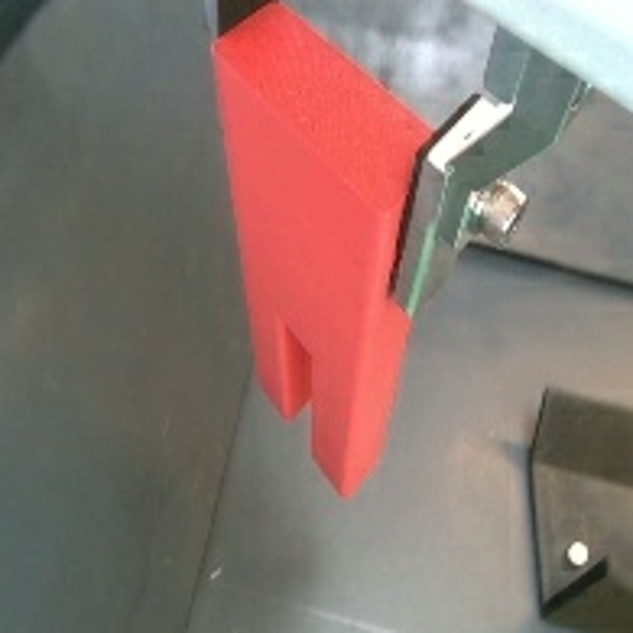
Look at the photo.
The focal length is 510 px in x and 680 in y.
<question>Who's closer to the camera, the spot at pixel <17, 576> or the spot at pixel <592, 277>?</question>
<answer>the spot at pixel <17, 576></answer>
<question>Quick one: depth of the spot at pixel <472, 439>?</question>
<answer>0.371 meters</answer>
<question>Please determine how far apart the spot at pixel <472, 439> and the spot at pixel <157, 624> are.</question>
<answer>0.228 meters</answer>
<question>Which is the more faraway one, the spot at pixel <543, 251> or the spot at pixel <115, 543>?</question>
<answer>the spot at pixel <543, 251></answer>
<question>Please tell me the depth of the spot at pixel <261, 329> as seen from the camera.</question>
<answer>0.225 meters</answer>
